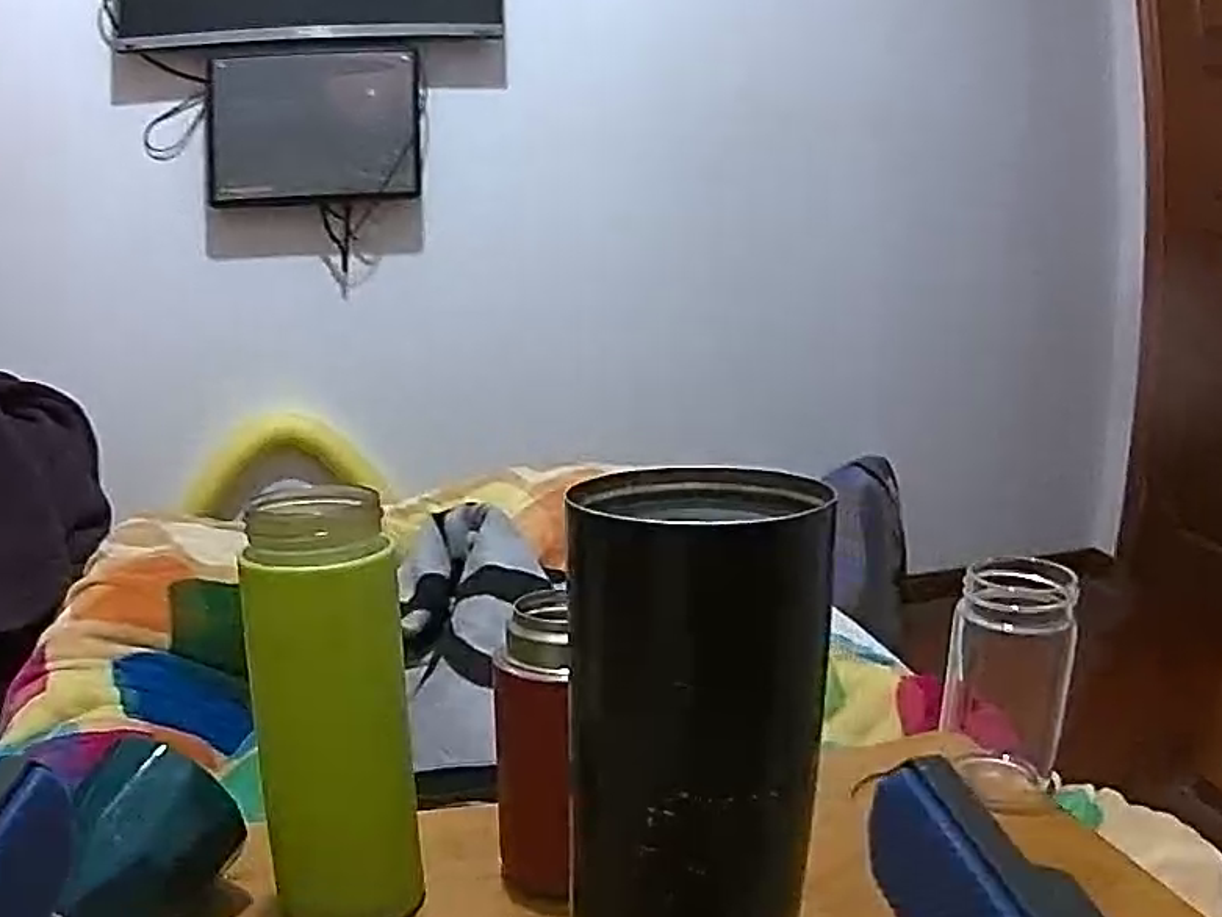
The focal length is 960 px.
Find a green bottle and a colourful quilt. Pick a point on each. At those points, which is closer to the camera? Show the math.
Green bottle: at (321, 628), depth ≈ 34.1 cm
Colourful quilt: at (140, 650), depth ≈ 83.5 cm
Comparison: 34.1 < 83.5
Closer to the camera: green bottle
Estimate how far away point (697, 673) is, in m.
0.194
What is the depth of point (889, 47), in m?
1.853
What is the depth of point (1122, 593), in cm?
221.4
